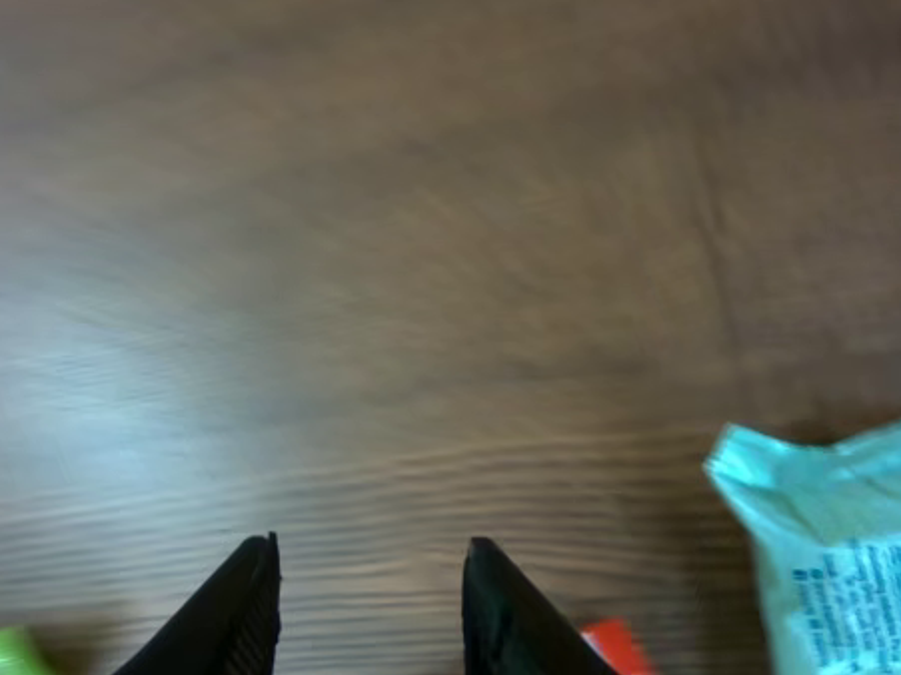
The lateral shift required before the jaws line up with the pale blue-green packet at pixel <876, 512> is 8.1 centimeters right.
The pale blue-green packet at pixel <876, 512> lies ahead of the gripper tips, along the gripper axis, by 1.0 centimeters.
